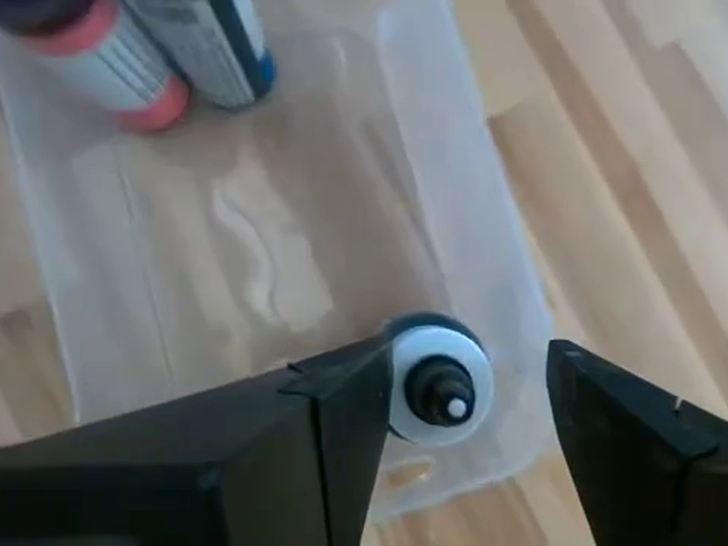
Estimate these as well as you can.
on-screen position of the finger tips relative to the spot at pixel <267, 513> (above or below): above
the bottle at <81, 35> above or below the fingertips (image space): above
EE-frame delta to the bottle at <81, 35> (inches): left 4.3, then up 2.8, then forward 2.2
